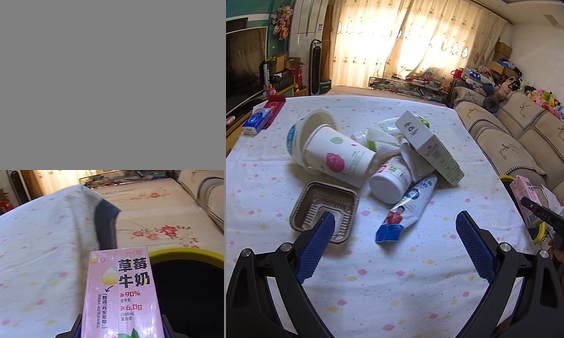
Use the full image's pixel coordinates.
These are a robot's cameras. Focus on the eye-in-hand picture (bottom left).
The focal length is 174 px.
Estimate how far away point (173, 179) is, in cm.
194.0
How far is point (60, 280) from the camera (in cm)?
18.3
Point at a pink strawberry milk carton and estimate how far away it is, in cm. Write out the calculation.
Location: (123, 317)
Endpoints: (80, 328), (165, 330)
Size in the image = √((165 − 80)² + (330 − 328)²) = 85 px
Real size ≈ 5.0 cm
Distance = focal length × real size / size in the image = 174 × 5.0 / 85 = 10.2 cm
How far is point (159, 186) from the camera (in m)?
1.799
